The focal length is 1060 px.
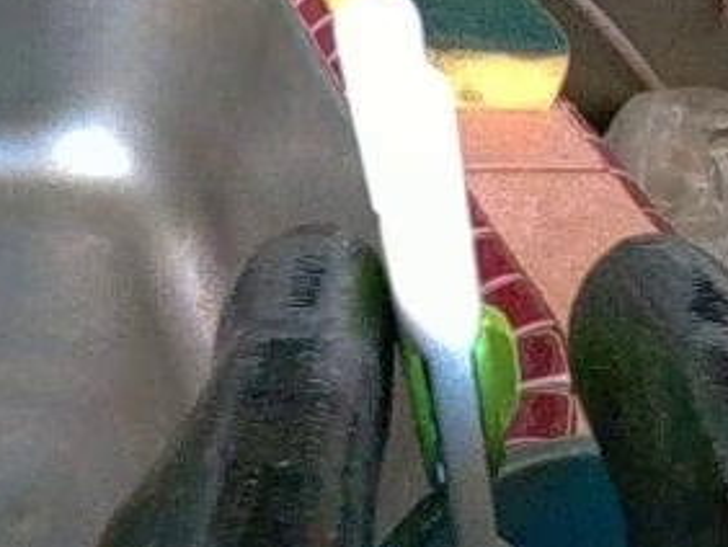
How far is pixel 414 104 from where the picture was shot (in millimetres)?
86

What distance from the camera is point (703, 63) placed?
60.3 cm

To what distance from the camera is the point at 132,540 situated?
0.064 metres

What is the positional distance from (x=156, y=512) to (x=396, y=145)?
0.119 ft

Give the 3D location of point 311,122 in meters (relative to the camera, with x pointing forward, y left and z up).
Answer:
(0.374, 0.018, 0.055)

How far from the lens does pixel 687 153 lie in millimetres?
551

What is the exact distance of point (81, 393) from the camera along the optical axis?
42.2 centimetres

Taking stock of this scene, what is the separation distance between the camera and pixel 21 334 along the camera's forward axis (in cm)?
43.3

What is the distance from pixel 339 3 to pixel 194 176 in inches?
4.78

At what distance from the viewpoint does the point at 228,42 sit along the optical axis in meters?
0.418

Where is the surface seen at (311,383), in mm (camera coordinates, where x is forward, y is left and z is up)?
(75, 4, -8)

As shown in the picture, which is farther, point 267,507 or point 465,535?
point 465,535

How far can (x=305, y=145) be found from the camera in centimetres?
37.6

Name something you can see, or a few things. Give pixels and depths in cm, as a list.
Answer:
- toothbrush (419, 215): 8.8 cm

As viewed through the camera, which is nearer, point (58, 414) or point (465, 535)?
point (465, 535)

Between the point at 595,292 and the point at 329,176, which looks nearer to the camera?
the point at 595,292

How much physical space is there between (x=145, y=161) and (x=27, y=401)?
120 millimetres
